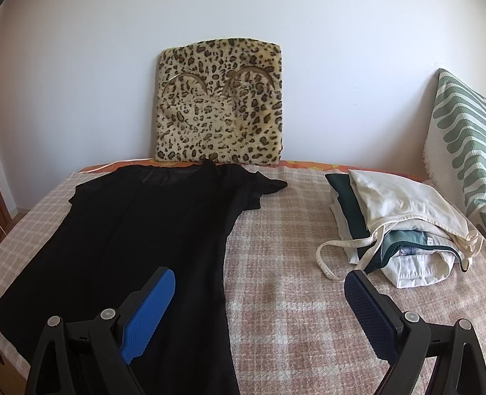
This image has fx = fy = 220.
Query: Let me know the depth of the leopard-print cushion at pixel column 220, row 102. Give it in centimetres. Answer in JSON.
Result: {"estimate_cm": 56.4}
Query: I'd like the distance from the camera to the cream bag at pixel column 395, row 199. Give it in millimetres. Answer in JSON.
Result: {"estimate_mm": 275}
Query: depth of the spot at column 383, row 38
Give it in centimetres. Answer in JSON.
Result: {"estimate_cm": 44.9}
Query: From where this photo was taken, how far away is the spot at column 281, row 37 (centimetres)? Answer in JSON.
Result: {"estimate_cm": 50.8}
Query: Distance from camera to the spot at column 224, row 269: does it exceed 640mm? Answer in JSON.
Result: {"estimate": false}
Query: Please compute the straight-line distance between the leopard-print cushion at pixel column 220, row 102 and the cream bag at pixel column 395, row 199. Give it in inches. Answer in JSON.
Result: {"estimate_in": 19.2}
